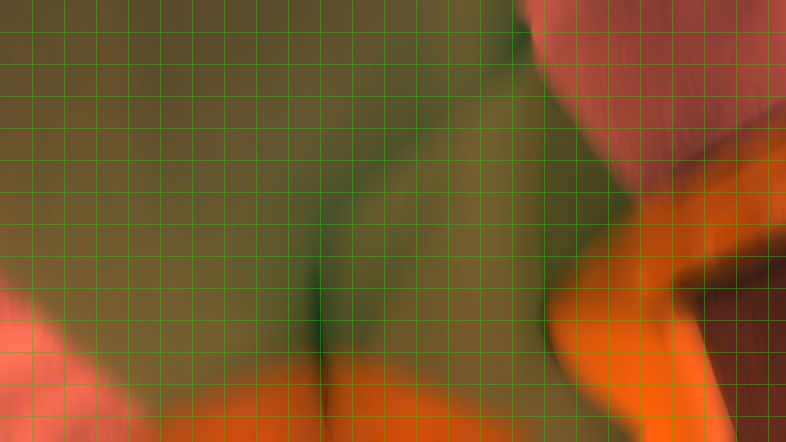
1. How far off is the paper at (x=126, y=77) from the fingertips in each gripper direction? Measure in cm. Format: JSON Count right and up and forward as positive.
{"right_cm": -3.2, "up_cm": 4.4, "forward_cm": 2.3}
